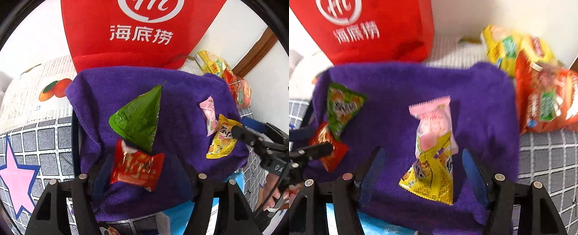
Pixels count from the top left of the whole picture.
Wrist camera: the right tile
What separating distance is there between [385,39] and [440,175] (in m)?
0.20

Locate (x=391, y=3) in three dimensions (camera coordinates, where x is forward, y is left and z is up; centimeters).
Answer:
(12.6, 4.9, 14.0)

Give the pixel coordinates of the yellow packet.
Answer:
(432, 179)

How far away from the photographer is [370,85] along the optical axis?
215mm

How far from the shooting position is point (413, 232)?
0.10m

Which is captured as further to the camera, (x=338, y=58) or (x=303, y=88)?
(x=303, y=88)

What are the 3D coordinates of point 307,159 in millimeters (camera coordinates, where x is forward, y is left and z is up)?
(103, 137, -48)

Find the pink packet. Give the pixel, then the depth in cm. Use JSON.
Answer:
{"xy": [435, 123], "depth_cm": 17.2}

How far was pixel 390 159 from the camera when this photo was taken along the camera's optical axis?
0.18 m

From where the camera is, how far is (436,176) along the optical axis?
12.6 cm

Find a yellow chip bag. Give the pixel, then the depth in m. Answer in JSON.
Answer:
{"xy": [508, 48], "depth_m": 0.184}

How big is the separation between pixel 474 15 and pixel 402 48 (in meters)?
0.17

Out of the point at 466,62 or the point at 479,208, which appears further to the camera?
the point at 466,62

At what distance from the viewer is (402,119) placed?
19.7 cm

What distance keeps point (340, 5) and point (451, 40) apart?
0.23 meters

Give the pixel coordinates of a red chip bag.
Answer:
(553,103)

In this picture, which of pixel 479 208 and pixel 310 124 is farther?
pixel 310 124

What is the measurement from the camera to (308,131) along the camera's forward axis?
15.9cm

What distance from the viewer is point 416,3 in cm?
13.1

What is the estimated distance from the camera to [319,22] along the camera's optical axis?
0.439 feet

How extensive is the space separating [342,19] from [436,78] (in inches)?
6.89
